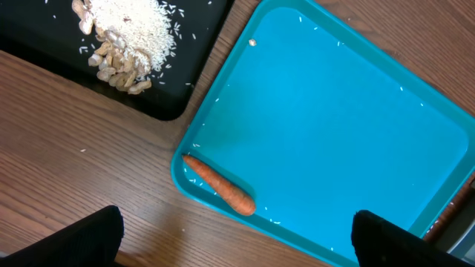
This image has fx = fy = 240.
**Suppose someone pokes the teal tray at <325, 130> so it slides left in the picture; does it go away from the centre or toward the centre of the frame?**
toward the centre

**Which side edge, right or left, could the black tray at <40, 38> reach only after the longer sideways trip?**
right

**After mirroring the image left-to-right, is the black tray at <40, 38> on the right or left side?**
right

